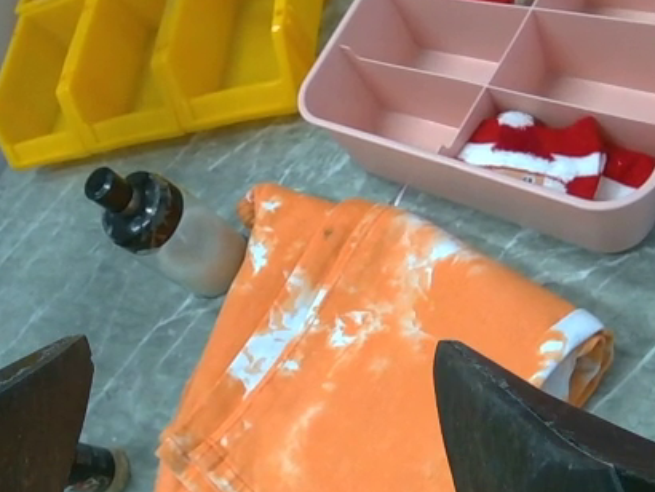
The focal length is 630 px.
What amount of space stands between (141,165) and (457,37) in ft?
1.065

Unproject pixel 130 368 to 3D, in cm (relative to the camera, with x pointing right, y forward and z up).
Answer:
(-16.9, 52.2, -10.4)

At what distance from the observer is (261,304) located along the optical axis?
0.434m

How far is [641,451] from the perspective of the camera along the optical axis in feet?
0.271

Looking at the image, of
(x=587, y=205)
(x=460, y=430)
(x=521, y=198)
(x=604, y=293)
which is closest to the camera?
(x=460, y=430)

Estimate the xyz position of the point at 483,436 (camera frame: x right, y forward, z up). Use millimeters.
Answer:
(27, 112, -34)

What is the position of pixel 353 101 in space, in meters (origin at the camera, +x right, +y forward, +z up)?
(0.019, 0.478, 0.108)

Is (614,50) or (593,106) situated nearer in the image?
(614,50)

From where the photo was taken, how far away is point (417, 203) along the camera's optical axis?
0.466 metres

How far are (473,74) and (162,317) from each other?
0.317 m

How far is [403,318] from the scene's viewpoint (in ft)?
1.300

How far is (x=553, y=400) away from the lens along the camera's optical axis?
0.105 m

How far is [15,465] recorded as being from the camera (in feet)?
0.340

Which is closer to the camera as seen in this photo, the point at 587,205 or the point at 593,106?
the point at 587,205

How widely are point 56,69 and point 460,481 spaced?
2.407ft

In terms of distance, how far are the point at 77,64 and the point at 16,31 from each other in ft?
0.483

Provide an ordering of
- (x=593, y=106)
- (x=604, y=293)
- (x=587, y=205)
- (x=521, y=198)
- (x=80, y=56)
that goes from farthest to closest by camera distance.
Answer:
(x=80, y=56), (x=593, y=106), (x=604, y=293), (x=521, y=198), (x=587, y=205)

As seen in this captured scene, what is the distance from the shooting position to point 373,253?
417 millimetres

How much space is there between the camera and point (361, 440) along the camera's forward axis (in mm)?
377

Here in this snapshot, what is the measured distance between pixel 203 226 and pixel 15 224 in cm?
33.7

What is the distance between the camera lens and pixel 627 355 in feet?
1.205

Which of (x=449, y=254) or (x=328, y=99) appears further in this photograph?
(x=328, y=99)

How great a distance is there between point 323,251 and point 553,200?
0.502 feet
